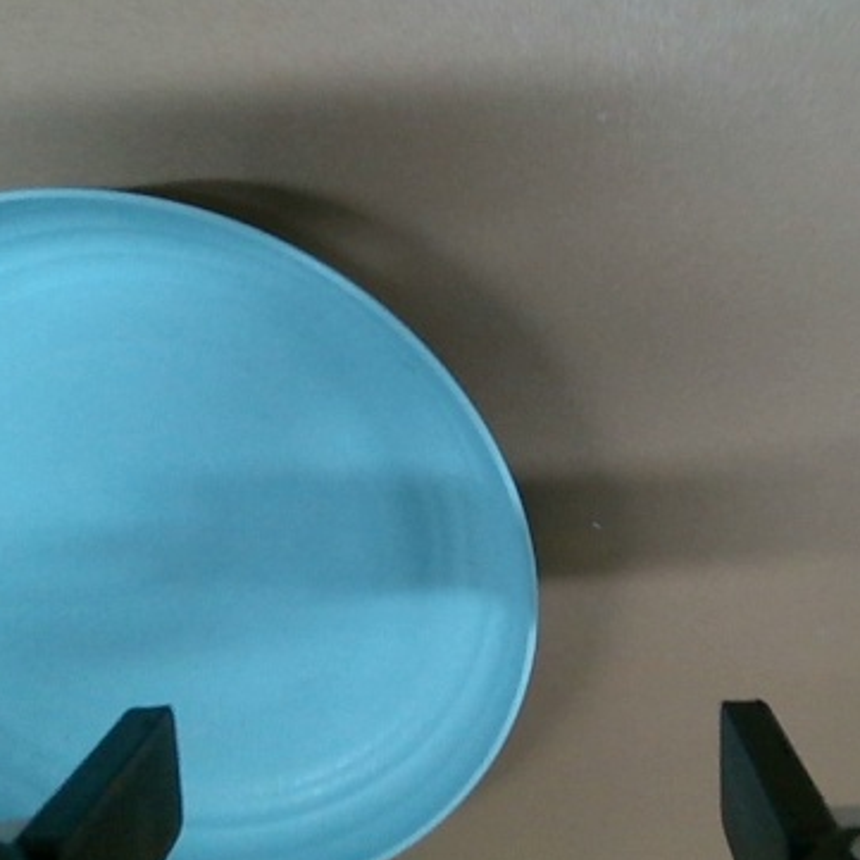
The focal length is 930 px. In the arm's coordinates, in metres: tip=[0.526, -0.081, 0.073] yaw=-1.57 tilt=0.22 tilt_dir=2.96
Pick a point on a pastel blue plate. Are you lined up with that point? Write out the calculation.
Pastel blue plate: pixel (91, 458)
Spot straight below the gripper: (479, 517)
Offset right in the picture ~ -0.101 m
Offset up in the picture ~ 0.013 m
Picture right, in the arm's axes = (cos(yaw), sin(yaw)) = (cos(-1.57), sin(-1.57)) = (0.001, -1.000)
Picture up, in the arm's axes = (-sin(yaw), cos(yaw)) = (1.000, 0.001)
Move = offset right * picture right + offset up * picture up = -0.101 * (0.001, -1.000) + 0.013 * (1.000, 0.001) = (0.013, 0.101) m
New position = tip + move = (0.526, -0.081) + (0.013, 0.101) = (0.539, 0.020) m
Distance to move = sqrt(0.013**2 + 0.101**2) = 0.102 m
Lined up (within 0.02 m)? 0.102 >= 0.02, so no
